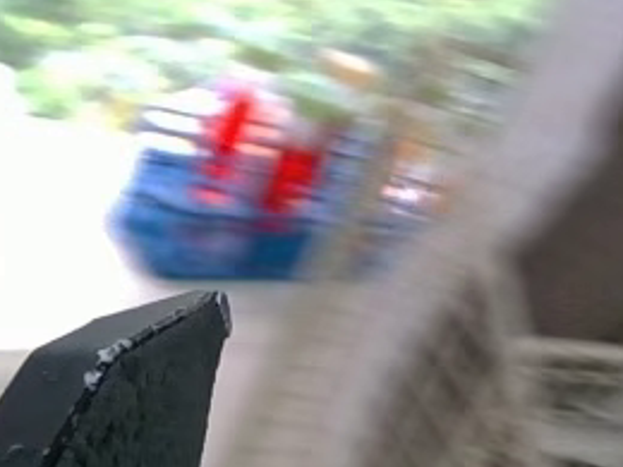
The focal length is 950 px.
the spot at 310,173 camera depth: 21in.
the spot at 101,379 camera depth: 3in.
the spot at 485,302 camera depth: 9in.
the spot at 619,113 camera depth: 8in.
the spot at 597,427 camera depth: 9in.
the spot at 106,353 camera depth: 3in.
